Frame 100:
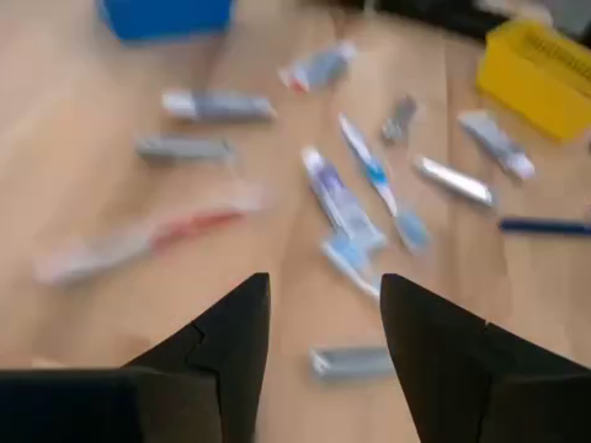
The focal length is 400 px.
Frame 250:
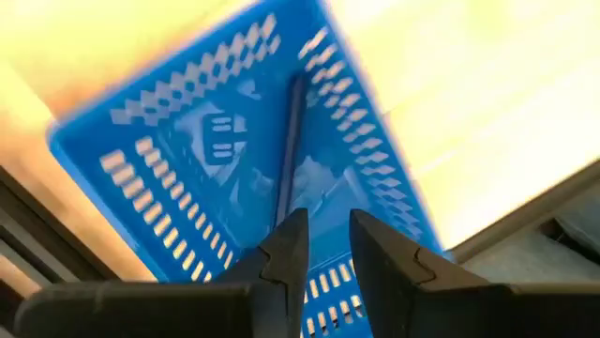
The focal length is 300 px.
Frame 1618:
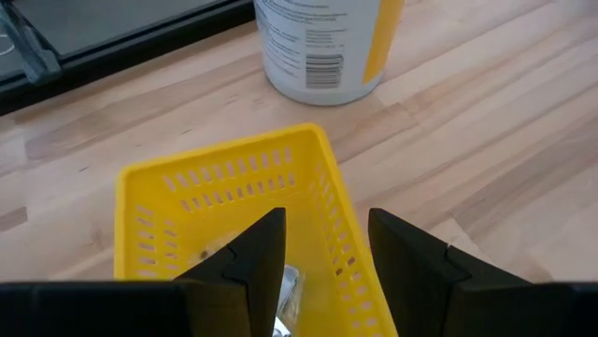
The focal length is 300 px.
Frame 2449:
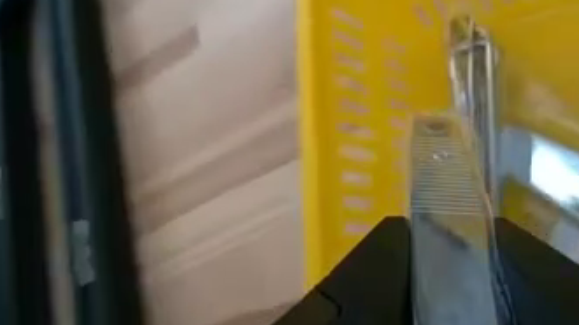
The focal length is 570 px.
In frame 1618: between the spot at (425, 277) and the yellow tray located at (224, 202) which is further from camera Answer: The yellow tray located at (224, 202)
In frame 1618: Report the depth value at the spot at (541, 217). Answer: 203 mm
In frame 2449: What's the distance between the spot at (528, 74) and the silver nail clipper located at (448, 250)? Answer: 105 mm
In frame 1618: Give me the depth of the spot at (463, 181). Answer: 216 mm
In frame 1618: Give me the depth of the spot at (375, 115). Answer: 243 mm
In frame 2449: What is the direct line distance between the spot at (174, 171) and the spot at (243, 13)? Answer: 75 mm
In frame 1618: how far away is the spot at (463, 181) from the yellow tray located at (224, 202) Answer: 168 mm
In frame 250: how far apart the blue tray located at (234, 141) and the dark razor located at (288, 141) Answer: 32 mm
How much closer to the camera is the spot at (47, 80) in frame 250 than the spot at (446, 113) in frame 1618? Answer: 79 mm
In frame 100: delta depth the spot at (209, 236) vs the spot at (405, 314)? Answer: 212 mm
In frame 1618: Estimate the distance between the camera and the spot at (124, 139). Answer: 235 mm
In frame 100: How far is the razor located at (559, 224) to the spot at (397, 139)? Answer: 173 mm
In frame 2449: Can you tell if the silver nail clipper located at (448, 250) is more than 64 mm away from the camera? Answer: Yes
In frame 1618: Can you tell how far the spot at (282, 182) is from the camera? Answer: 197 mm
